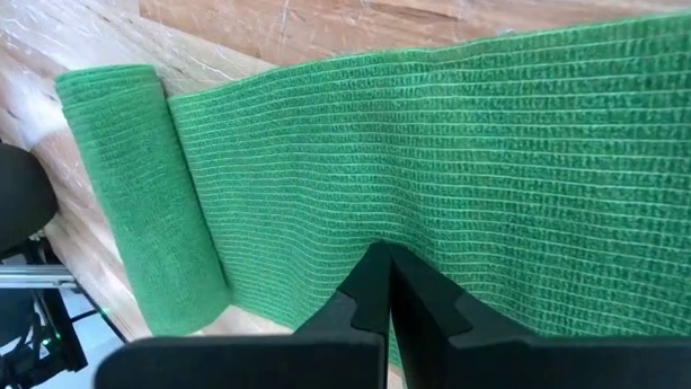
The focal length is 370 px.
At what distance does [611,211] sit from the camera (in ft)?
0.209

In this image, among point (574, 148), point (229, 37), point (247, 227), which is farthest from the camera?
point (247, 227)

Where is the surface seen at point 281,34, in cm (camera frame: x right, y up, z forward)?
(-1.7, 4.3, 9.8)

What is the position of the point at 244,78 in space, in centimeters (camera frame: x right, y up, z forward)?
(-3.1, 3.5, 11.2)

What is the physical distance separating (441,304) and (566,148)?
3.7cm

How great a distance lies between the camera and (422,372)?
0.072 metres

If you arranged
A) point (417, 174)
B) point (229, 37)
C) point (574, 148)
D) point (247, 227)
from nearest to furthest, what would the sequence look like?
point (574, 148)
point (417, 174)
point (229, 37)
point (247, 227)

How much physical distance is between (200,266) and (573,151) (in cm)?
14.7

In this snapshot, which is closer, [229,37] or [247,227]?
[229,37]

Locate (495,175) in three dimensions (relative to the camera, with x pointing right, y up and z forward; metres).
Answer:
(0.031, 0.004, 0.074)

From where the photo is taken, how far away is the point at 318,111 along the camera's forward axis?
98mm

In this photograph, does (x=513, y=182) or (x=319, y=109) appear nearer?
(x=513, y=182)

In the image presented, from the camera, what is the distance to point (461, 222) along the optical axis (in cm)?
8.2

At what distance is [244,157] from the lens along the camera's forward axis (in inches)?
4.98

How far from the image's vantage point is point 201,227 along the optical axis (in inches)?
6.25

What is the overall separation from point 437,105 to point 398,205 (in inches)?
1.11

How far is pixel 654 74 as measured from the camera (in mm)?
54

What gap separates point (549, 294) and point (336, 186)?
0.059m

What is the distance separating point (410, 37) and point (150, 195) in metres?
0.121

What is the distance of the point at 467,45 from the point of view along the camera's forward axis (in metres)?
0.069

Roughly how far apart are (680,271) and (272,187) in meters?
0.105

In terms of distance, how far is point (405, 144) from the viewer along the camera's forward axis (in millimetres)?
84

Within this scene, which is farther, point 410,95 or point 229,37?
point 229,37
